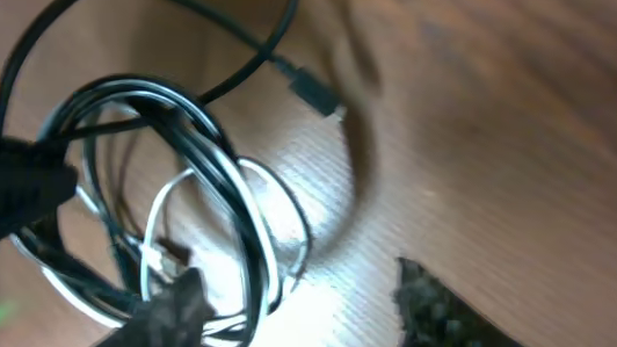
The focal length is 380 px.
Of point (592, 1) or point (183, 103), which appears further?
point (592, 1)

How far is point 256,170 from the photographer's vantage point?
203 millimetres

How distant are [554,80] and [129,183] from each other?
22.9 cm

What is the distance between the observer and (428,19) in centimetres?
17.1

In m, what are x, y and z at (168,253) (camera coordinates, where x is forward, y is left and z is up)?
(0.225, 0.085, -0.049)

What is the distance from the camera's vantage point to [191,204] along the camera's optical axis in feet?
0.711

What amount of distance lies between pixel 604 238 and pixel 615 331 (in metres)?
0.040

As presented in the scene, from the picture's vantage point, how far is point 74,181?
0.522 feet

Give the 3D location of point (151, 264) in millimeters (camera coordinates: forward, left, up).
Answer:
(226, 96, -55)

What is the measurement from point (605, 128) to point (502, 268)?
0.072m

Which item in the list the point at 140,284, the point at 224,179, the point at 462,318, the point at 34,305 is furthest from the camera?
the point at 34,305

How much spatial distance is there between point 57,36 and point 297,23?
0.530 ft

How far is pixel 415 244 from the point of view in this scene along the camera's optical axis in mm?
184

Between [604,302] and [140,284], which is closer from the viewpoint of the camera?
[604,302]

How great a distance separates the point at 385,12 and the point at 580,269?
0.468 ft

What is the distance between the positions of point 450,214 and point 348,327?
3.13 inches

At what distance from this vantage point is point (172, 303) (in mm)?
76

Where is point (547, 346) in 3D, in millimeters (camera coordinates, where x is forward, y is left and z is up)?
(174, -108, -78)

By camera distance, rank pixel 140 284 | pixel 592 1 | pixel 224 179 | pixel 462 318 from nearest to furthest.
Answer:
pixel 462 318, pixel 224 179, pixel 592 1, pixel 140 284

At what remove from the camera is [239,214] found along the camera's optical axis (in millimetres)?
132

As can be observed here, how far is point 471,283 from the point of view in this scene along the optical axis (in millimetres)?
179

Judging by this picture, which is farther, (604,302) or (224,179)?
(604,302)

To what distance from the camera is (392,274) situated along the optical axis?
0.620 feet
